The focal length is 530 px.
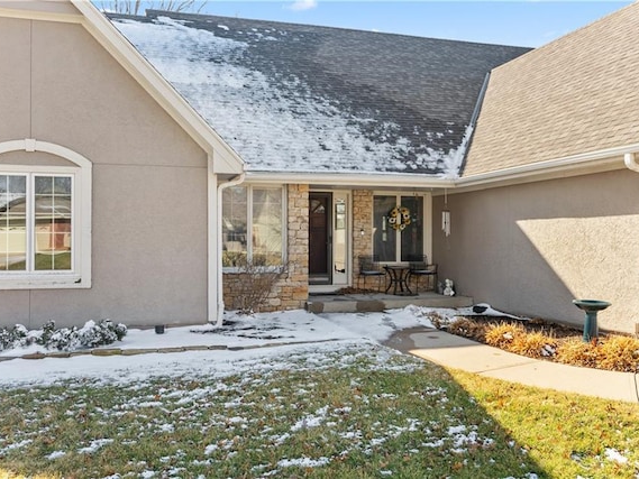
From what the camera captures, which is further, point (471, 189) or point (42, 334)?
point (471, 189)

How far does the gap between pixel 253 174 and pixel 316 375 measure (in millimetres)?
5053

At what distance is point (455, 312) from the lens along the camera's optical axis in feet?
36.6

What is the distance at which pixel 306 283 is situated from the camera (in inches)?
446

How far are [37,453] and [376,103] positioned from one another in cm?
1127

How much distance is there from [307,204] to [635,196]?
6.06m

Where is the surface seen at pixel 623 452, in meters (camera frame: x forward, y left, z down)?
(4.29, -2.49, 1.74)

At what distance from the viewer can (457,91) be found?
48.3 ft

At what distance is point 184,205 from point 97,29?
291 cm

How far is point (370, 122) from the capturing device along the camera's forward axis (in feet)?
41.9

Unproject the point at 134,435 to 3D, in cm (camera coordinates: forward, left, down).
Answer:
(459, 161, 170)

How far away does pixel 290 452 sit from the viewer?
14.0 feet

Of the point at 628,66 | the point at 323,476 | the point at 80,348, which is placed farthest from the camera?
the point at 628,66

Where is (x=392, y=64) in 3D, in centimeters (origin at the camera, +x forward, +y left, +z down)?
(1525, -211, -506)

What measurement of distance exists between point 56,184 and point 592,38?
36.5 feet

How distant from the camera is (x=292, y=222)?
11193 millimetres

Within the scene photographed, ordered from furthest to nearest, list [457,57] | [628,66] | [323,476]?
[457,57], [628,66], [323,476]

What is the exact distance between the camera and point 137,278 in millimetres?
8403

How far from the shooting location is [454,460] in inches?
164

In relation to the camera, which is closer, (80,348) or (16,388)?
(16,388)

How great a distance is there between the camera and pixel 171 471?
3954 millimetres

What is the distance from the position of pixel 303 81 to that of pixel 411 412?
404 inches

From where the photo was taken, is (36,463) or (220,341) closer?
(36,463)
